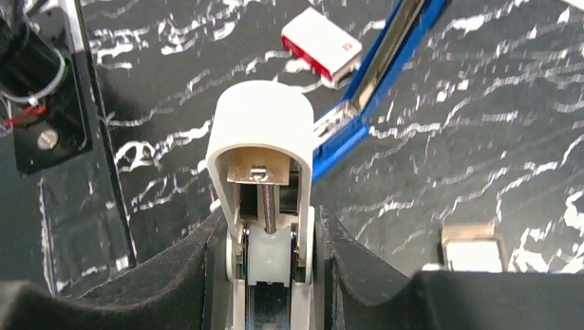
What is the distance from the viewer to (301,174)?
0.09 m

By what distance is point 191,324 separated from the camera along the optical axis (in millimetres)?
88

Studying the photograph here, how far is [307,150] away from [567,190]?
0.967ft

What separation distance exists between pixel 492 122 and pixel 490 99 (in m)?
0.02

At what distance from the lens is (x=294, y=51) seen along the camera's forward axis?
0.38 meters

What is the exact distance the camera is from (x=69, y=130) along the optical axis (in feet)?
1.26

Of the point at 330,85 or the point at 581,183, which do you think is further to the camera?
the point at 330,85

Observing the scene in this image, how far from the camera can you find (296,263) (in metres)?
0.13

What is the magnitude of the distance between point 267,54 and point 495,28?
0.21 meters

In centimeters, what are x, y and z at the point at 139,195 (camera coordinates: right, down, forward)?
(-12.9, 2.6, 34.8)

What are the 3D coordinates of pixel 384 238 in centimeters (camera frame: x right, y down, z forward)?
(6.8, 5.4, 30.5)

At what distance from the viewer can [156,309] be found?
6.5 cm

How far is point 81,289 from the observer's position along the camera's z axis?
323 mm

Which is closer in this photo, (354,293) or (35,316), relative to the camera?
(35,316)

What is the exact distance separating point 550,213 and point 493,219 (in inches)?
1.58

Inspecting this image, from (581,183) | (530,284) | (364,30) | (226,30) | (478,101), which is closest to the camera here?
(530,284)

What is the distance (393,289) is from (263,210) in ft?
0.15

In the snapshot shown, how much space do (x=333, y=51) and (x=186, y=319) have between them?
12.33 inches

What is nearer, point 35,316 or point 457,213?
point 35,316

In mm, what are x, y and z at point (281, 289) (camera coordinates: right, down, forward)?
(-3, 38, 126)

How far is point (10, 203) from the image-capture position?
36.5 centimetres

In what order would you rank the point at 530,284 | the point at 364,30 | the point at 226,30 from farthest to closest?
the point at 226,30
the point at 364,30
the point at 530,284

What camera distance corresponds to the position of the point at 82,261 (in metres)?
0.33
